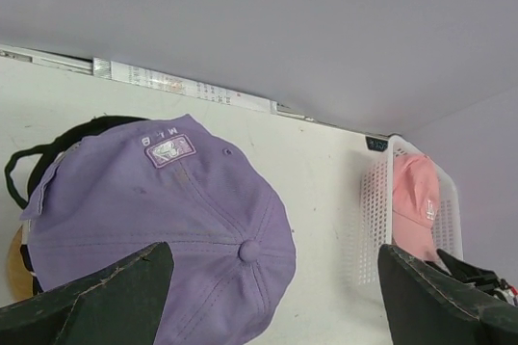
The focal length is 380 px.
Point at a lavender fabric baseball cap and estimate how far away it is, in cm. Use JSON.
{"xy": [139, 184], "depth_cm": 22.9}
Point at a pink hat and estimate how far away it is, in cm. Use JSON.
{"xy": [415, 177], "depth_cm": 75.3}
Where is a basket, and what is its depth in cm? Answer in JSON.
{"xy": [376, 184], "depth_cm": 73.2}
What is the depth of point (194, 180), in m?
0.250
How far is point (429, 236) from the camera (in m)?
0.759
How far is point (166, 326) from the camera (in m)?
0.225
